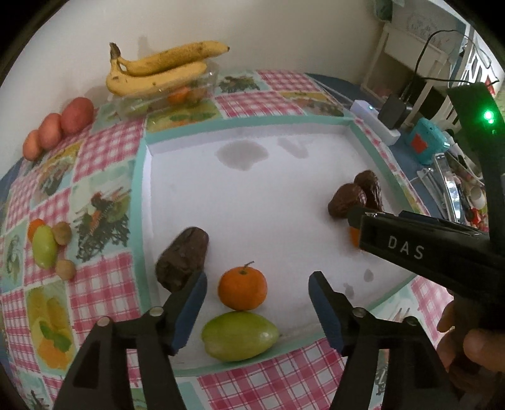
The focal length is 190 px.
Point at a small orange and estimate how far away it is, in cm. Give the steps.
Pixel: (242, 287)
Edge pixels: (218, 297), (266, 280)
Apparent size = sqrt((266 - 218)^2 + (297 - 280)^2) = 51 px
True size ≈ 3.7 cm
Depth = focal length * true size / apparent size = 190 * 3.7 / 51 = 13.8 cm
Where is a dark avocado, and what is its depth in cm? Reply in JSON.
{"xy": [182, 258], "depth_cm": 13.6}
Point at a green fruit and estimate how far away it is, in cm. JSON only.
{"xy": [239, 336], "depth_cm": 11.2}
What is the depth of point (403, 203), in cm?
19.8
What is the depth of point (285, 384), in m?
0.12
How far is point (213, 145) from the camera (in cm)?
22.1
